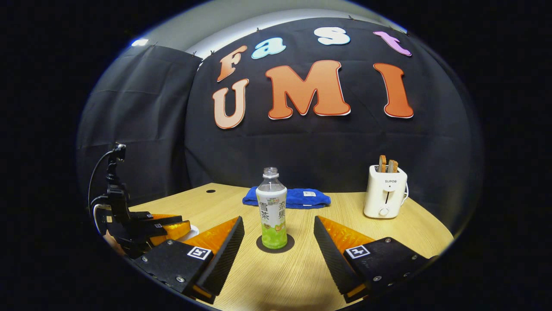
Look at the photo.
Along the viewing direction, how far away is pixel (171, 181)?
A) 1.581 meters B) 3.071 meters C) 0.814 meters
C
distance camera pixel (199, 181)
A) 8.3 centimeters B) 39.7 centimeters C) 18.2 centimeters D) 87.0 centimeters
D
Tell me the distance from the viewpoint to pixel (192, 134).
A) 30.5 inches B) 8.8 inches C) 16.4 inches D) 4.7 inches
A
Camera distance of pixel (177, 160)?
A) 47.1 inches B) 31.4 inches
B
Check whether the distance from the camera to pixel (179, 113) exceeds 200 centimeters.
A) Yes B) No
B
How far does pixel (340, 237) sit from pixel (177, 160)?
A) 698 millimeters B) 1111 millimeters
B
